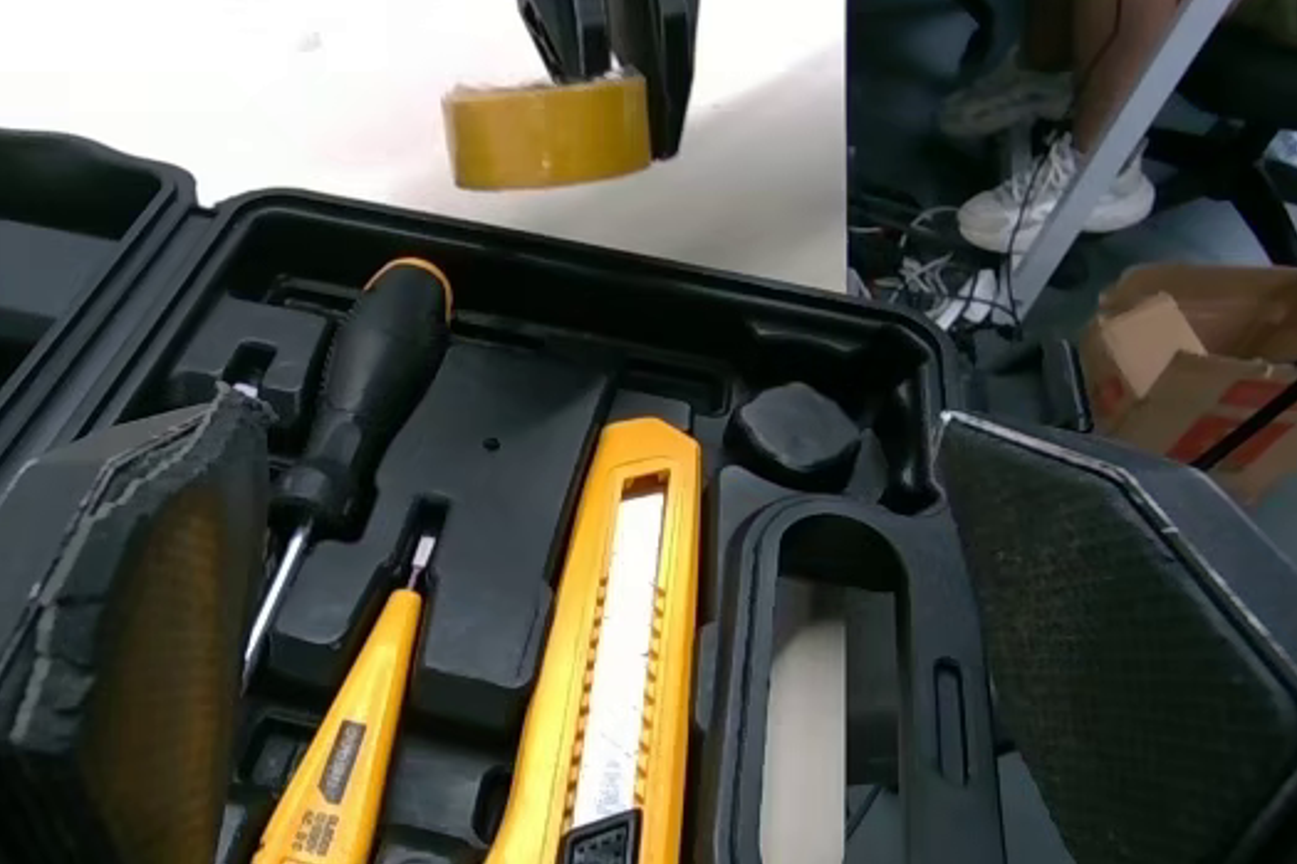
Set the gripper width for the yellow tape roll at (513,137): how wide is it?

roughly 2.0 cm

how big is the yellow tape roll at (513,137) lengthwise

roughly 4.3 cm

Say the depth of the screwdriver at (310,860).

roughly 15.8 cm

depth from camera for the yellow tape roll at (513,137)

roughly 20.5 cm

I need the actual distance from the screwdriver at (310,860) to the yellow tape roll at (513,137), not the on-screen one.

roughly 14.6 cm

